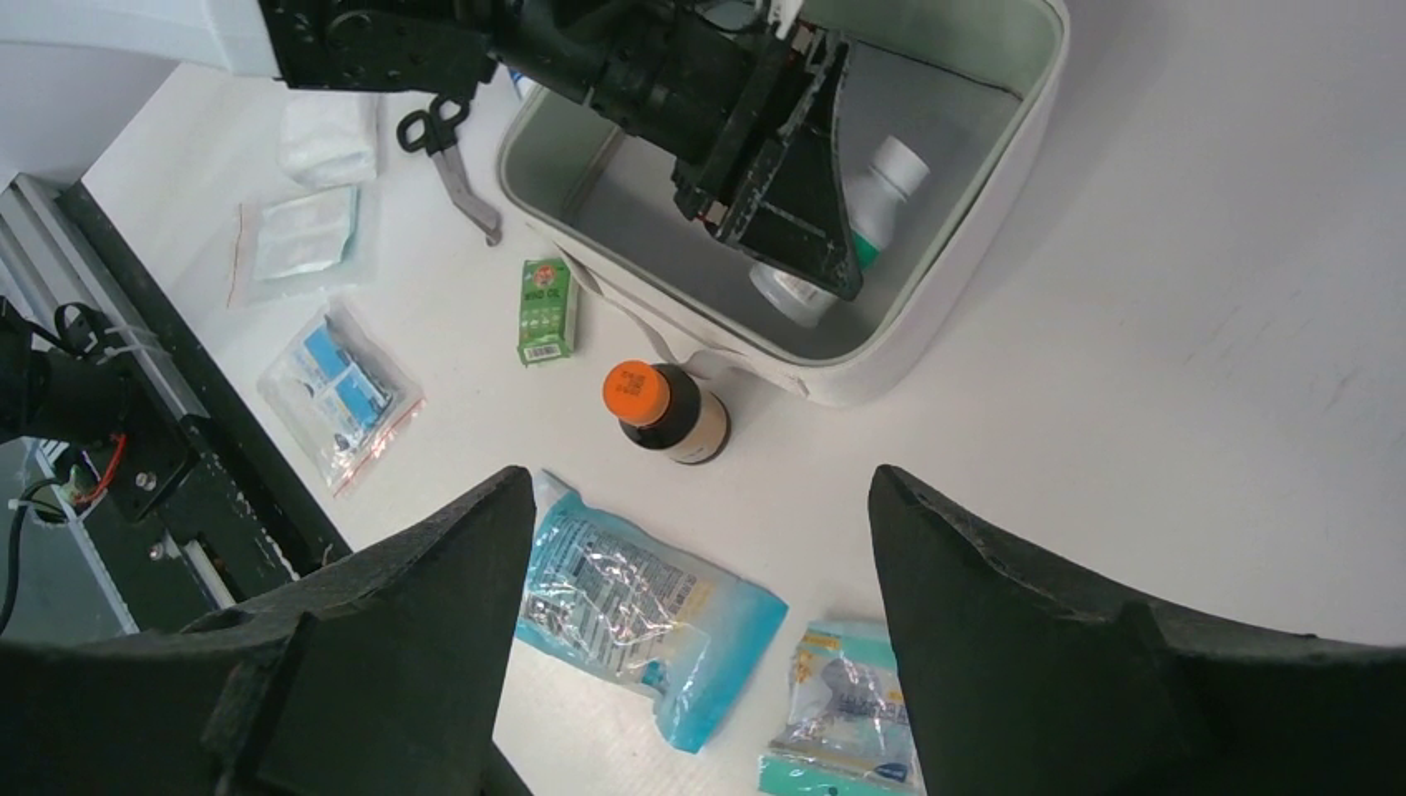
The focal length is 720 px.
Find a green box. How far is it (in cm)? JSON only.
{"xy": [549, 286], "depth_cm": 45.2}
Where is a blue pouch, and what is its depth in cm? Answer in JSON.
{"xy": [637, 612], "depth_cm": 39.1}
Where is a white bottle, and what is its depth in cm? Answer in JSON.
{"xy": [876, 191], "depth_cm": 37.1}
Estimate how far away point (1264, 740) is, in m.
0.049
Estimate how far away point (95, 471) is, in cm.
54.6
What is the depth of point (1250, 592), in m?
0.325
